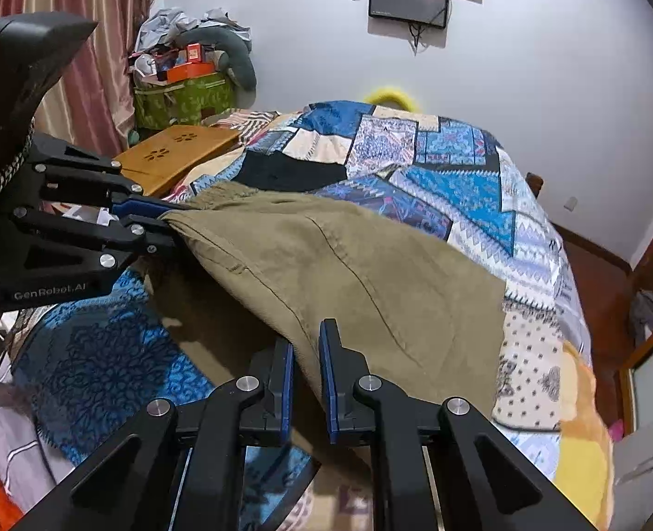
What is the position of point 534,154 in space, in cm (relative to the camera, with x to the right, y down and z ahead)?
(120.6, -61.5, 122.5)

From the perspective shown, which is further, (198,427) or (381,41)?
(381,41)

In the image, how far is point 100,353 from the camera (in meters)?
0.147

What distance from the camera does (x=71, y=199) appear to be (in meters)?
0.114

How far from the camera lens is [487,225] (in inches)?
17.93

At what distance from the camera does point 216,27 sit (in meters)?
1.148

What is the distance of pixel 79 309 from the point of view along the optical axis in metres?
0.174

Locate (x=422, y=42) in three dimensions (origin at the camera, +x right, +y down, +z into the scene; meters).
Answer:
(0.522, -1.134, 1.085)

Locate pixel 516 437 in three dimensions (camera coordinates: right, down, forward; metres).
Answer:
(0.203, 0.179, 0.209)

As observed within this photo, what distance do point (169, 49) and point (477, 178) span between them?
75.72 inches

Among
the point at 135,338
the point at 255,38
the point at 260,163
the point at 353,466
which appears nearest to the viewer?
the point at 353,466

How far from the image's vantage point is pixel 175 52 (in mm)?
1243

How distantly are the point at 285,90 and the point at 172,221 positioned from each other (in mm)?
1743

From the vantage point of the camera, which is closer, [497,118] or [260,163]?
[260,163]

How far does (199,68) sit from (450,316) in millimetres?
1716

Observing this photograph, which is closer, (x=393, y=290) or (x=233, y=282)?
(x=233, y=282)

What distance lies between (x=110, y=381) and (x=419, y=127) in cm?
85.4

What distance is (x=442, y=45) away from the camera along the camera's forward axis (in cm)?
105.2

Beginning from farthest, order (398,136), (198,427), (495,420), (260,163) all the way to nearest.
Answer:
(398,136) > (260,163) > (495,420) > (198,427)

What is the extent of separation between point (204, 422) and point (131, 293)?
7.62 inches

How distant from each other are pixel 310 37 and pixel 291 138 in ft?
3.576

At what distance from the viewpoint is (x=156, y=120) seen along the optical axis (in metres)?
1.399

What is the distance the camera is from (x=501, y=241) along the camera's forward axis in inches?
17.67
